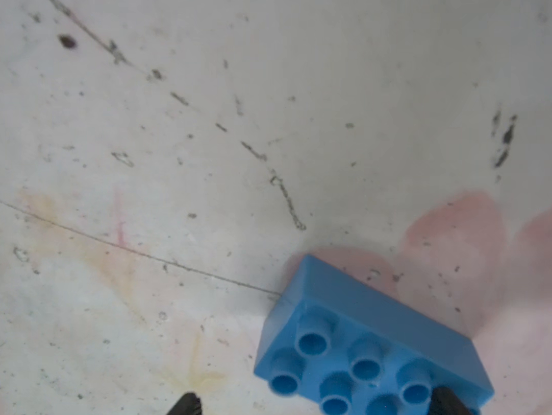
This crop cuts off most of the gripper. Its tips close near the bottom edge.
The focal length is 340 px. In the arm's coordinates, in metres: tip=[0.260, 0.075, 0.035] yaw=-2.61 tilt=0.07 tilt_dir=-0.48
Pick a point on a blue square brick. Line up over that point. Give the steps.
Blue square brick: pixel (351, 350)
Going straight down, the gripper lands at: (313, 395)
Gap right in the image ≈ 0.010 m
Gap up in the image ≈ 0.015 m
Image right, in the arm's axes = (cos(yaw), sin(yaw)) = (cos(-2.61), sin(-2.61)) = (-0.862, -0.507)
Image up, in the arm's axes = (-sin(yaw), cos(yaw)) = (0.507, -0.862)
Move = gap right * image right + gap up * image up = 0.010 * (-0.862, -0.507) + 0.015 * (0.507, -0.862) = (-0.001, -0.018) m
Target = tip + move = (0.260, 0.075) + (-0.001, -0.018) = (0.259, 0.057) m
Distance to move = sqrt((-0.001)^2 + (-0.018)^2) = 0.018 m
Lined up already (within 0.02 m)? 0.018 < 0.02, so yes
